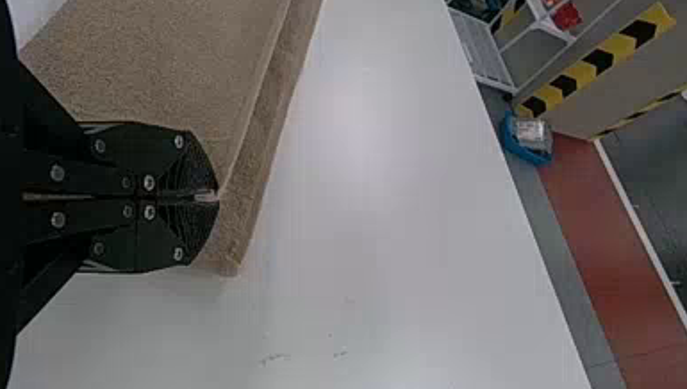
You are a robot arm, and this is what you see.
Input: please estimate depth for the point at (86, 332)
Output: Around 20.7 cm
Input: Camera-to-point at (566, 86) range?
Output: Around 206.0 cm
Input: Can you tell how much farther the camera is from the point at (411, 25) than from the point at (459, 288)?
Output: Around 16.9 cm
